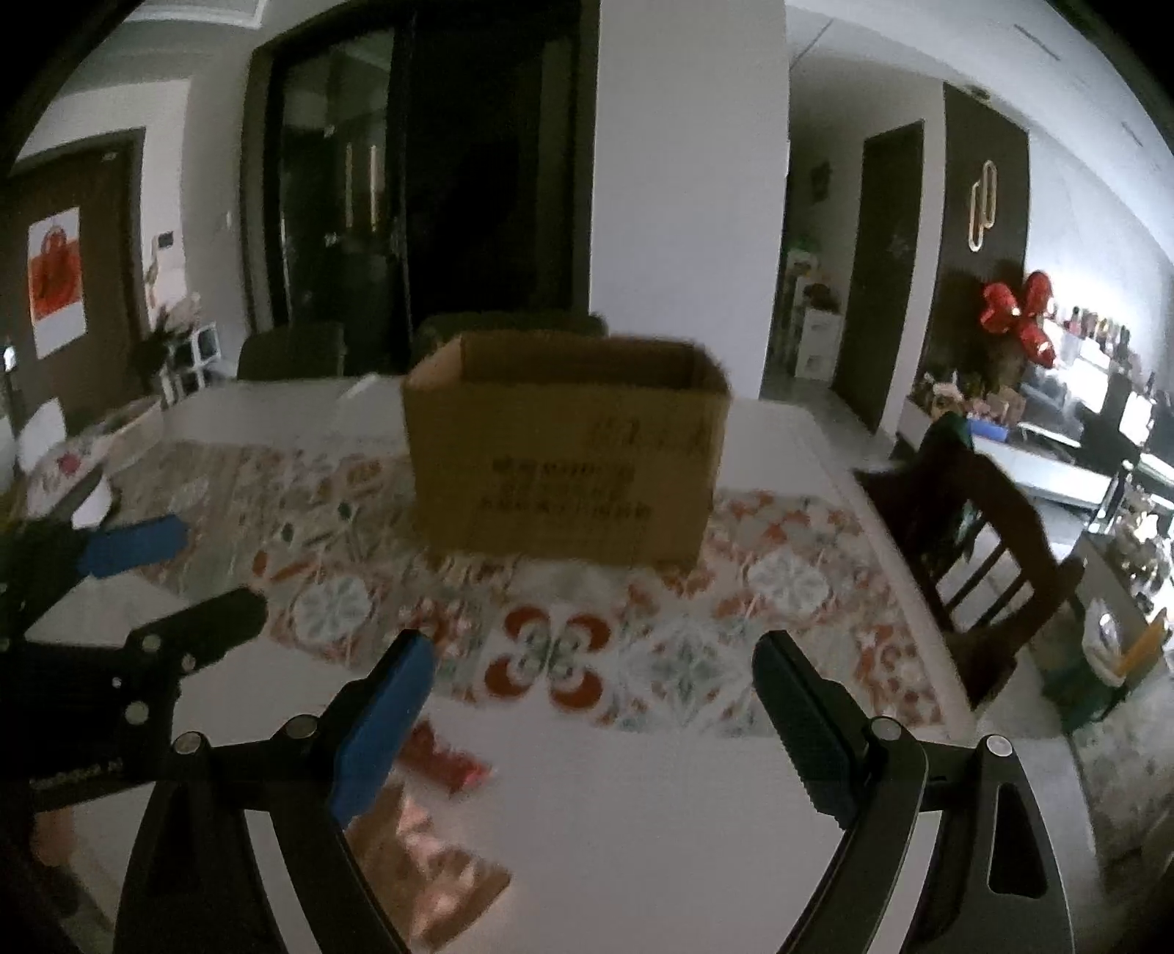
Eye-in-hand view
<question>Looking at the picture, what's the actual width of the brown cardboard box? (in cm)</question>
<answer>Maybe 22.1 centimeters.</answer>
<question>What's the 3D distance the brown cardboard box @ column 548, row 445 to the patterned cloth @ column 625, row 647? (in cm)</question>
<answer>Straight line: 14.6 centimeters.</answer>
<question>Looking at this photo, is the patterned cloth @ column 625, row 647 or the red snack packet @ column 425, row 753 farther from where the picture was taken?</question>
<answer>The patterned cloth is farther.</answer>
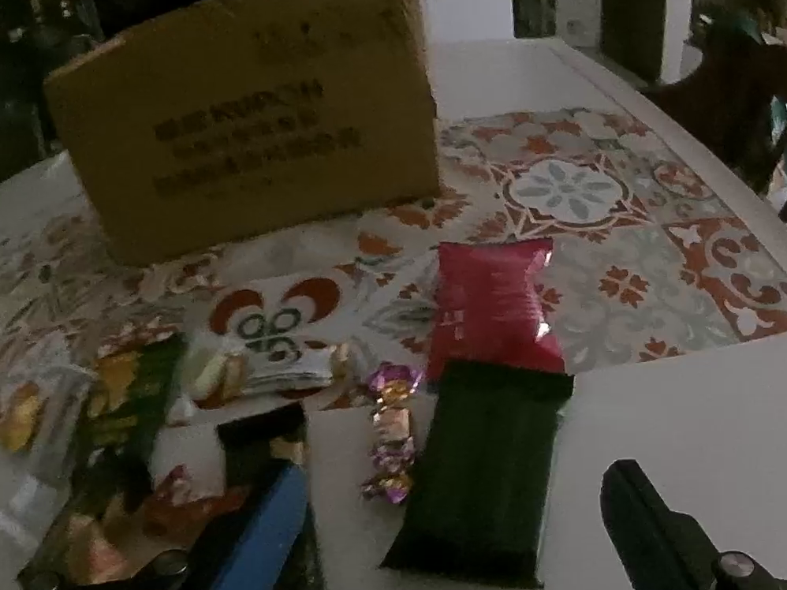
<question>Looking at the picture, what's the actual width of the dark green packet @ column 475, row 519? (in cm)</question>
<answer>Maybe 4.5 centimeters.</answer>
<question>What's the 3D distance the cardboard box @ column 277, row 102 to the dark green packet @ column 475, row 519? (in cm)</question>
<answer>Straight line: 22.6 centimeters.</answer>
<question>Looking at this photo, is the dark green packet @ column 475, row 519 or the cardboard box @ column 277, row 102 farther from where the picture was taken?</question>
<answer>The cardboard box is farther.</answer>
